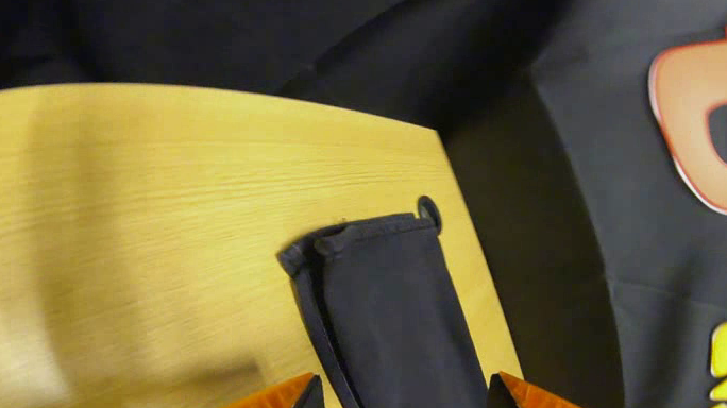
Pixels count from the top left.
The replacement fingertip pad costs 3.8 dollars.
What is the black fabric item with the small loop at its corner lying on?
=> It is lying on a light wooden surface.
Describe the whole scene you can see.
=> A black fabric item with a small loop at one corner lies on a light wooden surface with a curved edge. Dark material surrounds the surface, and orange and yellow shapes are partly visible at the right edge. Orange and black gripper fingertips show at the bottom.
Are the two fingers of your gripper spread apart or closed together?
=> Spread apart
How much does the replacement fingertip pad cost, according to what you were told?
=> 3.8 dollars
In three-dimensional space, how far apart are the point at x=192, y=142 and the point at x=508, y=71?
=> About 45.6cm, straight-line.
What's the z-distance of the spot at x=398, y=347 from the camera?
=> Approximately 27.4cm.
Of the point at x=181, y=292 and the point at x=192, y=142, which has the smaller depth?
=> That's the point at x=181, y=292.
